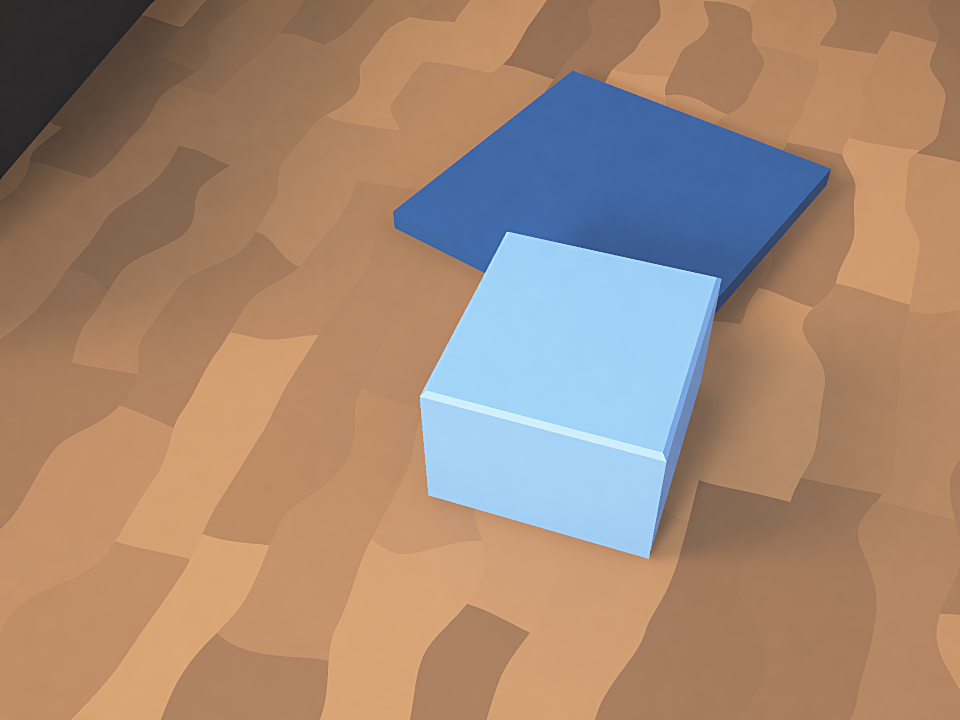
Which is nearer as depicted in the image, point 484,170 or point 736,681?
point 736,681

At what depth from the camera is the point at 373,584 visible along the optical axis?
22.1cm

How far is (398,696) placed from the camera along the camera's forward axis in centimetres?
20.4

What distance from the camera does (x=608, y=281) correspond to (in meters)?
0.23

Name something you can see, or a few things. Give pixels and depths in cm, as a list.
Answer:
- tile (617, 186): 30.2 cm

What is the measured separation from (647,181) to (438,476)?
0.397ft

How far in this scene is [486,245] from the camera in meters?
0.28

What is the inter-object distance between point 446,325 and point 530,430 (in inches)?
2.87

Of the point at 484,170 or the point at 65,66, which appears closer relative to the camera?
the point at 484,170

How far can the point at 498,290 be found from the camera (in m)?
0.23

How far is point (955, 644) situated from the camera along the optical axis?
0.21 metres

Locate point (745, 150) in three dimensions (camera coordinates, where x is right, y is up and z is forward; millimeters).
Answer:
(78, 62, 313)

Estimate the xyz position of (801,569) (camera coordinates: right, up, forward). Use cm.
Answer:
(6.7, -4.4, 22.2)

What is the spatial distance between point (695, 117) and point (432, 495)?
0.16 metres

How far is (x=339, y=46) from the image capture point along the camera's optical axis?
0.37m

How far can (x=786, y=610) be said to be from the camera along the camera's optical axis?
0.706ft

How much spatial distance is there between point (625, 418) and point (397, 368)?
0.251ft

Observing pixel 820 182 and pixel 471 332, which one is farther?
pixel 820 182
